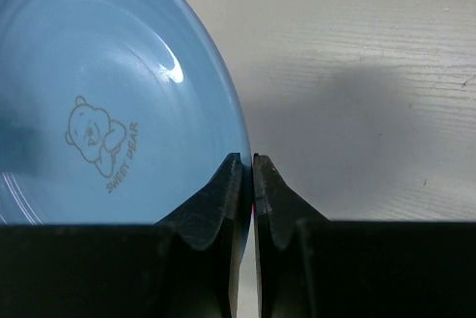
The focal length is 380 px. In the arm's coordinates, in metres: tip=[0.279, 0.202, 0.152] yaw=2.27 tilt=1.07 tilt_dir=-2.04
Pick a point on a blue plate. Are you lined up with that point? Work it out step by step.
Blue plate: pixel (89, 75)
Going straight down, the gripper lands at: (374, 151)
Error right in the picture: about -0.076 m
Error up in the picture: about 0.039 m
Picture right, in the arm's axes = (cos(yaw), sin(yaw)) = (cos(2.27), sin(2.27)) = (-0.644, 0.765)
Picture up, in the arm's axes = (-sin(yaw), cos(yaw)) = (-0.765, -0.644)
Move = error right * picture right + error up * picture up = -0.076 * (-0.644, 0.765) + 0.039 * (-0.765, -0.644) = (0.019, -0.083) m
New position = tip + move = (0.279, 0.202) + (0.019, -0.083) = (0.298, 0.119) m
Distance to move = sqrt(0.019^2 + (-0.083)^2) = 0.085 m
Lined up (within 0.02 m)? 0.085 >= 0.02, so no
